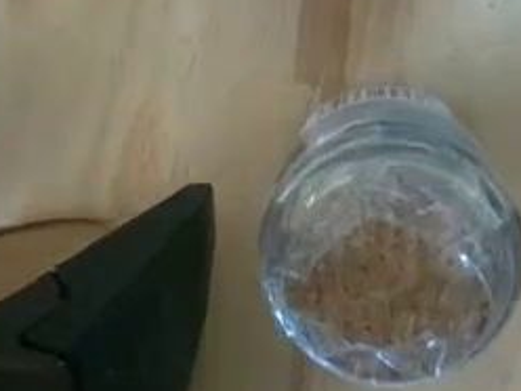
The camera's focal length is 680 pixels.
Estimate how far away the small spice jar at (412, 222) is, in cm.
9.3
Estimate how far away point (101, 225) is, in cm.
15.0
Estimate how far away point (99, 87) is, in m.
0.150
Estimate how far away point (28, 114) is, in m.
0.152
